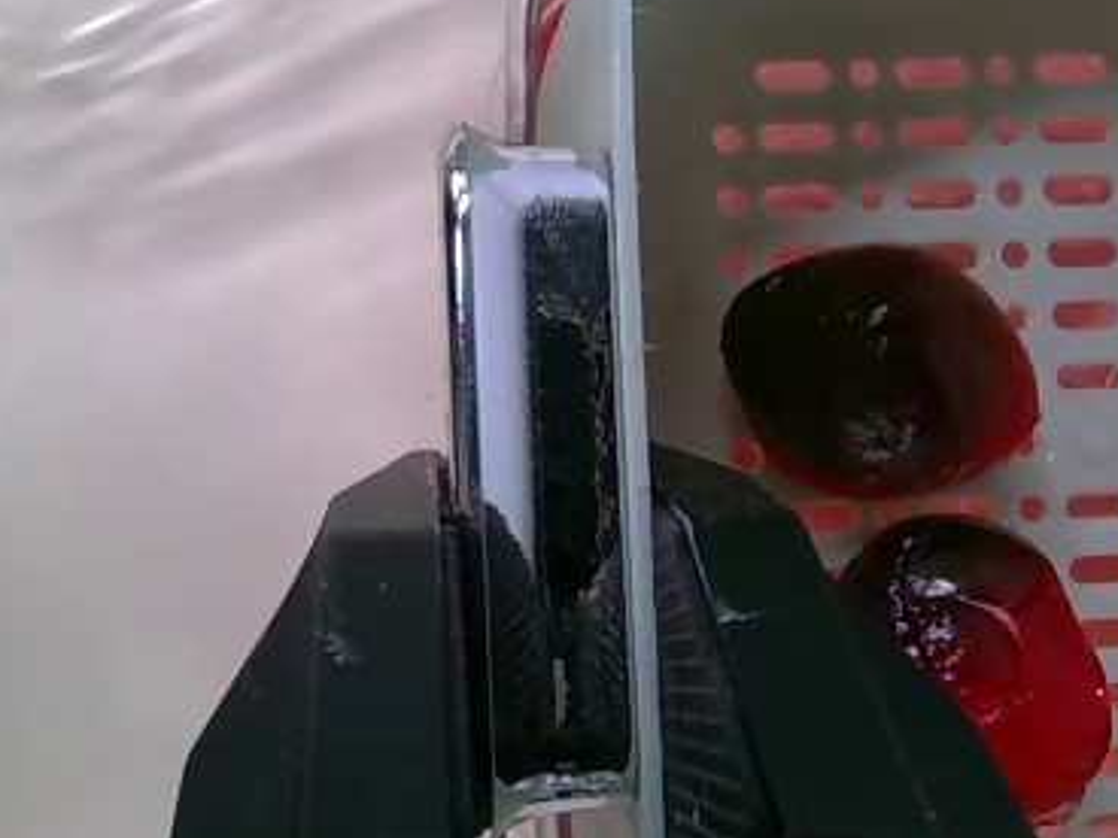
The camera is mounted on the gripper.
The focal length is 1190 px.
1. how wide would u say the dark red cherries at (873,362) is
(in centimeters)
3.2 centimeters.
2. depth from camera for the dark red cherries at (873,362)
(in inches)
5.3 inches.
